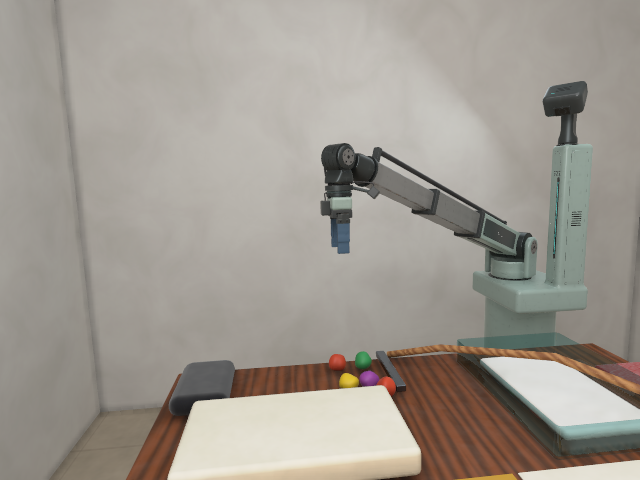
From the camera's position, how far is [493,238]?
1.469 metres

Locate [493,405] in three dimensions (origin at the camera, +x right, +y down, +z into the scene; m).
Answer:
(0.413, 0.394, 0.972)

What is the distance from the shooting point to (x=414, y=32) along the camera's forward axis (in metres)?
2.239

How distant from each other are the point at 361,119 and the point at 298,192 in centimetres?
53.6

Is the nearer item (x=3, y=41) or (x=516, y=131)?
(x=3, y=41)

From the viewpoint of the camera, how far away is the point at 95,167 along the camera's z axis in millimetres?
2157

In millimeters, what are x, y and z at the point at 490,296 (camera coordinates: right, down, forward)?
(691, 229, 1654)

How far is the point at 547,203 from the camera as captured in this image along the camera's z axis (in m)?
2.464

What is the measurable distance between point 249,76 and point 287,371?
162.7cm

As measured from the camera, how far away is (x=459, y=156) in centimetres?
236.4

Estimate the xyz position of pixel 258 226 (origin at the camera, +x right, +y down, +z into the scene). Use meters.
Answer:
(-0.346, -0.076, 2.294)

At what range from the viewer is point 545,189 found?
245.0 centimetres

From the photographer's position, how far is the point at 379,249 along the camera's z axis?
7.840ft

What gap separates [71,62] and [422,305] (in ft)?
7.612

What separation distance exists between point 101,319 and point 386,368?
1803 mm

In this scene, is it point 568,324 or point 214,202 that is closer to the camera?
point 214,202

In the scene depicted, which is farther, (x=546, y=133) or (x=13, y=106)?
(x=546, y=133)

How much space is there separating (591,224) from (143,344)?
276.8 cm

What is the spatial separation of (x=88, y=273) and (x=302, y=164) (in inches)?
51.72

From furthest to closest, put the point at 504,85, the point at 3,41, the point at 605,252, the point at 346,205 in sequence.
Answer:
1. the point at 605,252
2. the point at 504,85
3. the point at 3,41
4. the point at 346,205

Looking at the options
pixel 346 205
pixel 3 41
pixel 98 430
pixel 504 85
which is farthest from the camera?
pixel 504 85

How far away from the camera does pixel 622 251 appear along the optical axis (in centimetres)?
256.4

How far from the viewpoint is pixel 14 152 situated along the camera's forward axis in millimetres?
1667
